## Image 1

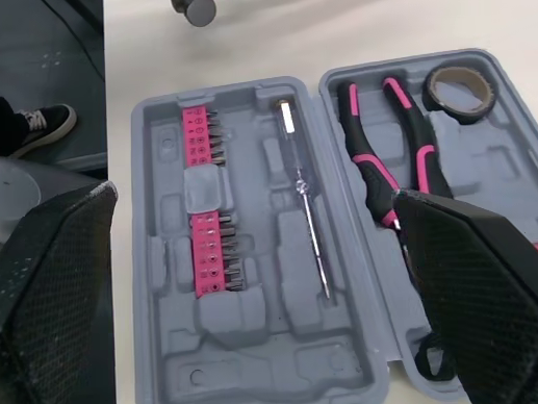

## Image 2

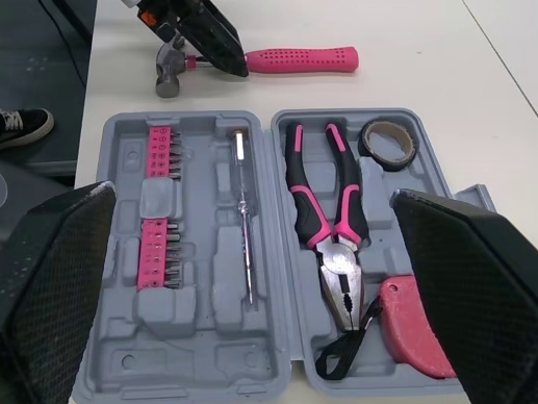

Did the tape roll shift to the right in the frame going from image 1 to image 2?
No
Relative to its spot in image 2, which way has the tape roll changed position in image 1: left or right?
Right
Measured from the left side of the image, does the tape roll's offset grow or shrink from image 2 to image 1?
Grow
